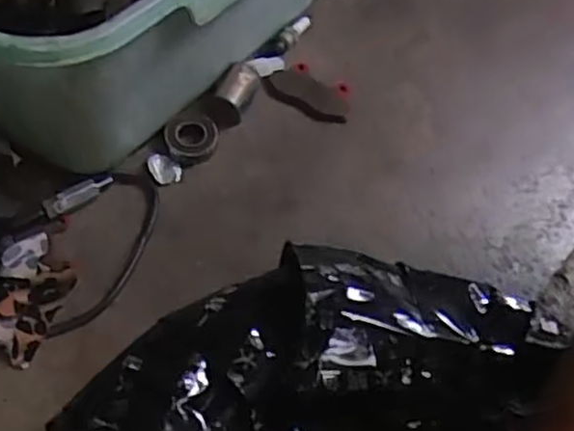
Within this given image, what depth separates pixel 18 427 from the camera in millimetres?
420

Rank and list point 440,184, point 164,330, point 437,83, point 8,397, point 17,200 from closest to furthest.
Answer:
point 164,330
point 8,397
point 17,200
point 440,184
point 437,83

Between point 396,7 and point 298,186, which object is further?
point 396,7

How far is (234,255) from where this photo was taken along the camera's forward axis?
20.08 inches

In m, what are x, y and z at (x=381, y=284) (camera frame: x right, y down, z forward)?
(0.050, 0.037, 0.382)

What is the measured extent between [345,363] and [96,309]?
0.197 metres

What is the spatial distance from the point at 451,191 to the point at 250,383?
0.924 ft

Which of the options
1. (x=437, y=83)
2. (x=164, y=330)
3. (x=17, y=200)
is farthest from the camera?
(x=437, y=83)

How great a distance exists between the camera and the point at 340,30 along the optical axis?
63.1 cm

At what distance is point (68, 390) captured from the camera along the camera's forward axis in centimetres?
43.5

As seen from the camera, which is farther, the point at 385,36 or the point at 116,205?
the point at 385,36

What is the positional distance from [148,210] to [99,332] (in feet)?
0.330

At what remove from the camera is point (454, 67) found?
635 millimetres

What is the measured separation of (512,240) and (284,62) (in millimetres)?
234

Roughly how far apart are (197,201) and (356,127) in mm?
146

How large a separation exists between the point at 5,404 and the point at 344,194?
286mm

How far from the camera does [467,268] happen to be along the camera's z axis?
0.525 metres

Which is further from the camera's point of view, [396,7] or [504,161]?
[396,7]

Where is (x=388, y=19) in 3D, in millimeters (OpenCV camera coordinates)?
(90, -176, 650)

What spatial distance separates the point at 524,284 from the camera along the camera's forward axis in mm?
521

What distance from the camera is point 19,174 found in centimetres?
50.2

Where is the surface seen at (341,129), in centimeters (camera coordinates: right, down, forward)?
(4.3, -6.9, 57.5)

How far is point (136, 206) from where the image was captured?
20.23 inches
